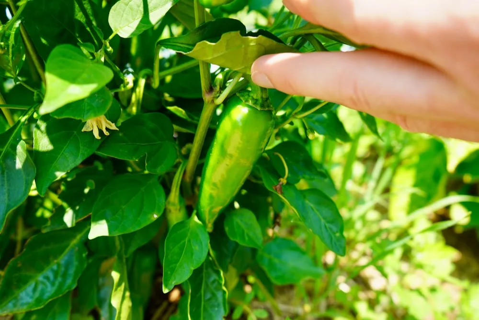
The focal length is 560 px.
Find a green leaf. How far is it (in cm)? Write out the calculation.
Pixel: (226, 44)
Opposite edges: (158, 41), (295, 50)
Size in the image = sqrt((295 - 158)^2 + (50 - 41)^2) = 137 px
True size: about 6.7 cm
Distance = focal length * true size / size in the image = 560 * 6.7 / 137 = 27.4 cm
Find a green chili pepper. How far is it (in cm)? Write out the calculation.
Pixel: (233, 153)
Opposite edges: (204, 222), (256, 99)
Size in the image = sqrt((256 - 204)^2 + (222 - 99)^2) = 134 px
True size: about 7.8 cm
Distance = focal length * true size / size in the image = 560 * 7.8 / 134 = 32.6 cm
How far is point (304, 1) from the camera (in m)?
0.239
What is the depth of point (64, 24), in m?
0.316
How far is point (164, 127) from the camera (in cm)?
35.2
